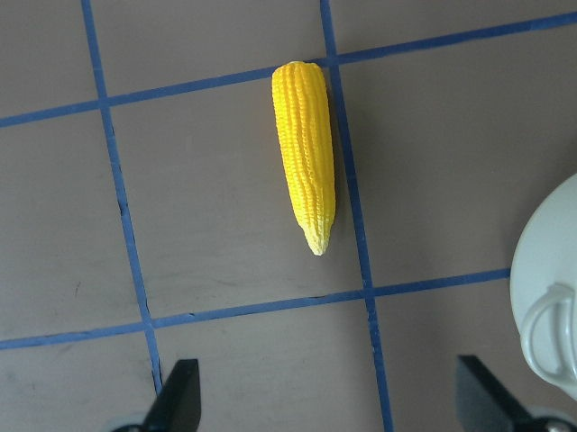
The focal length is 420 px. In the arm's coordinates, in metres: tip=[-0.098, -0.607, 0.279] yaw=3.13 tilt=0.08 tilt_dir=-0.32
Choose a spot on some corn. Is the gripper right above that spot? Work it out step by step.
Corn: pixel (299, 89)
Spot straight below the gripper: (322, 254)
Gap right in the image ≈ -0.019 m
Gap up in the image ≈ 0.155 m
Image right, in the arm's axes = (cos(yaw), sin(yaw)) = (cos(3.13), sin(3.13)) = (-1.000, 0.012)
Image up, in the arm's axes = (-sin(yaw), cos(yaw)) = (-0.012, -1.000)
Move = gap right × image right + gap up × image up = -0.019 × (-1.000, 0.012) + 0.155 × (-0.012, -1.000) = (0.017, -0.155) m
Goal = tip + move = (-0.098, -0.607) + (0.017, -0.155) = (-0.081, -0.762) m
Distance to move = √(0.017² + (-0.155)²) = 0.156 m
Lined up (within 0.02 m)? 0.156 ≥ 0.02, so no
